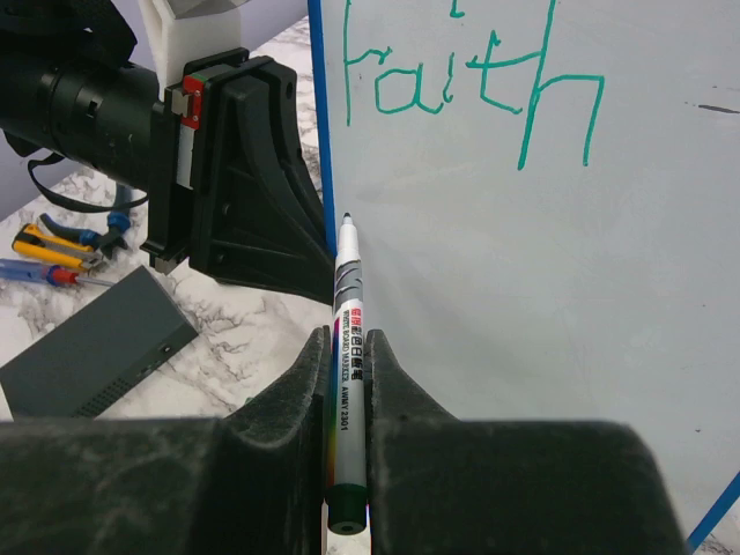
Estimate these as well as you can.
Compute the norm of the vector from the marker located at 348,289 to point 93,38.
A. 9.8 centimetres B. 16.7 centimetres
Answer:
B
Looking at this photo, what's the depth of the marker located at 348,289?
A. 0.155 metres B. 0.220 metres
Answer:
A
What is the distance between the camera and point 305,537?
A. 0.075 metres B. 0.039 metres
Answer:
A
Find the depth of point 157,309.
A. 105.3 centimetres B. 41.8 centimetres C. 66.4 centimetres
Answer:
B
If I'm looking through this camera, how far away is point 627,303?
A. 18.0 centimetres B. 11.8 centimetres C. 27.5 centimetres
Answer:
A
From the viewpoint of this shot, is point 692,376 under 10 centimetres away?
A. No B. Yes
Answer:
A
